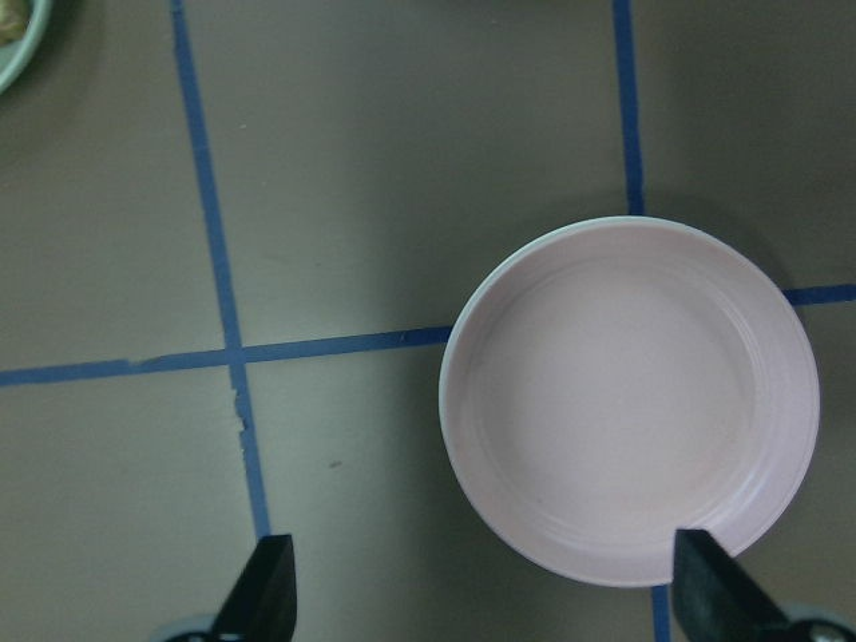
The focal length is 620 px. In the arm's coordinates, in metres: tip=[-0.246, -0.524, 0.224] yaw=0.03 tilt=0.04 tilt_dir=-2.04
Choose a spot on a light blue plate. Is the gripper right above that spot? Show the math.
Light blue plate: at (16, 54)
Spot straight below the gripper: (459, 372)
Gap right in the image ≈ -0.256 m
Gap up in the image ≈ 0.187 m
Image right, in the arm's axes = (cos(yaw), sin(yaw)) = (cos(0.03), sin(0.03)) = (1.000, 0.030)
Image up, in the arm's axes = (-sin(yaw), cos(yaw)) = (-0.030, 1.000)
Move = gap right × image right + gap up × image up = -0.256 × (1.000, 0.030) + 0.187 × (-0.030, 1.000) = (-0.262, 0.179) m
New position = tip + move = (-0.246, -0.524) + (-0.262, 0.179) = (-0.508, -0.345) m
Length of the move = √((-0.262)² + 0.179²) = 0.317 m
Lined up (within 0.02 m)? 0.317 ≥ 0.02, so no
